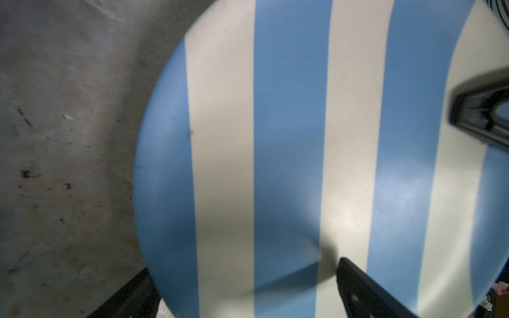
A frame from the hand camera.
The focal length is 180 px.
The off-center distance of the blue-white striped plate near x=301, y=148 from the gripper centerline is 2.4 centimeters right.
The gripper's remaining advance to be level with the blue-white striped plate is 1.6 centimeters.
To bring the jaws onto the blue-white striped plate vertically in the wrist view, the gripper should travel 5.6 centimeters up.
